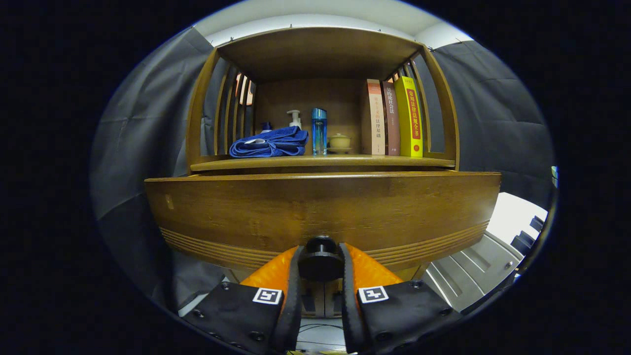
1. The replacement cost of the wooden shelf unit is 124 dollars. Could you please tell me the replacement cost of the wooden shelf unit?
The replacement cost of the wooden shelf unit is 124 dollars.
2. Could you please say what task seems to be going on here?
The gripper seems to be getting ready to pick up or arrange items on a wooden shelf.
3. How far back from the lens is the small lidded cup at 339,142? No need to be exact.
0.51m
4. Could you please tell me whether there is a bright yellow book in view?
Yes, there is a bright yellow book.
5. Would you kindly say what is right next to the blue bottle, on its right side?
A small lidded pot.
